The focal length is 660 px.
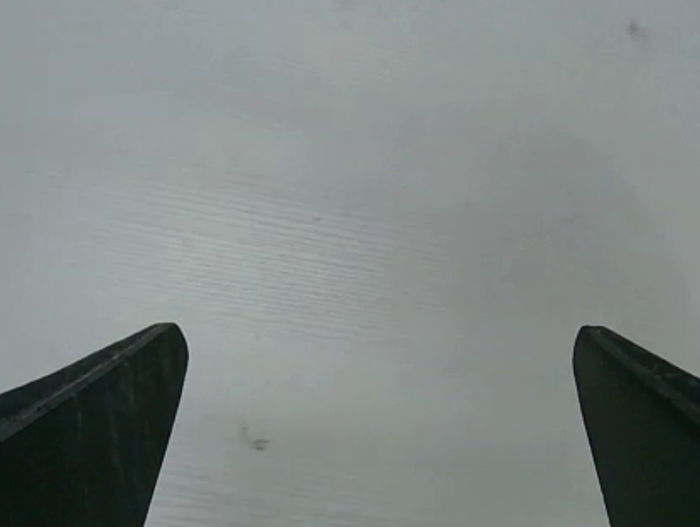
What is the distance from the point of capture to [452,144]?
1.317 ft

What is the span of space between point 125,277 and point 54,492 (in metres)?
0.288

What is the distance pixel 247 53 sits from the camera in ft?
1.303

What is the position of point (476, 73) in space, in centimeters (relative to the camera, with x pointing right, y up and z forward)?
(8.0, 11.9, 40.9)

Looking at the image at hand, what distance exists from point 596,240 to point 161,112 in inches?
10.72

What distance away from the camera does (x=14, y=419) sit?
93 millimetres

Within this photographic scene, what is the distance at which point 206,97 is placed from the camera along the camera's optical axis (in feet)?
1.284

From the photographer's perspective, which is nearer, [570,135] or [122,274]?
[122,274]

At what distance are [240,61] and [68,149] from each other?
10.9cm

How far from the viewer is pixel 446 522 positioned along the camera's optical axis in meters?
0.371

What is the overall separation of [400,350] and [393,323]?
16 millimetres

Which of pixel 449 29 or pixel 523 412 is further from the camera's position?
pixel 449 29

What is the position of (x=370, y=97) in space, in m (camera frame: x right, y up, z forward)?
(0.013, 0.101, 0.401)

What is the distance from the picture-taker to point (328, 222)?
38.8 cm

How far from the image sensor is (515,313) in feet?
1.281

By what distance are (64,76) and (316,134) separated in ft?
0.475

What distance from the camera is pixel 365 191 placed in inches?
15.45

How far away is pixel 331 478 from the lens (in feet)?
1.209

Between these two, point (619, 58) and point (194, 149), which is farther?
point (619, 58)

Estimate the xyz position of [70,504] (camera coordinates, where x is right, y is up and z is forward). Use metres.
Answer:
(-0.042, -0.036, 0.102)

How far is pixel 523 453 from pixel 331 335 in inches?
5.22
